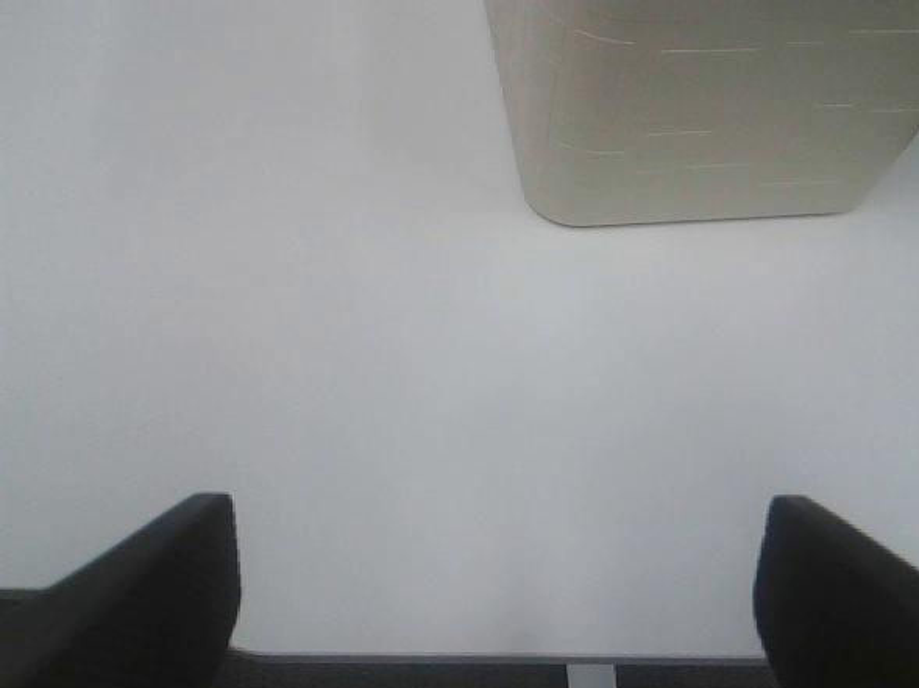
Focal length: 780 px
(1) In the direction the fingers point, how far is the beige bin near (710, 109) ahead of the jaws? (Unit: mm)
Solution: 279 mm
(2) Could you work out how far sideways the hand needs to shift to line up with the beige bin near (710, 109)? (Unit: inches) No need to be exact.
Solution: 4 in to the right
